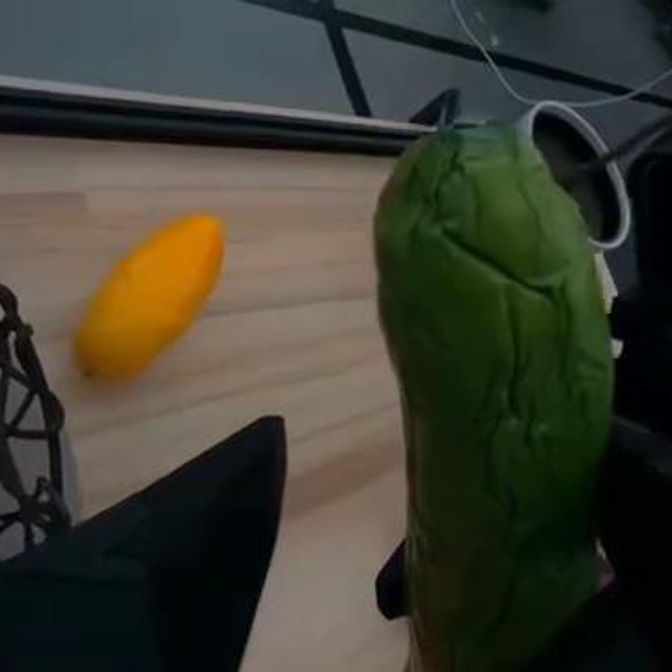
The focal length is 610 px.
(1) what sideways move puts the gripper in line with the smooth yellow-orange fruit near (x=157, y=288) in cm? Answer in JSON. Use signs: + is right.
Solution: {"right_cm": -13.3}
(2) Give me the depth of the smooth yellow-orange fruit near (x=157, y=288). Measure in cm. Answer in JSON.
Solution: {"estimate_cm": 32.9}
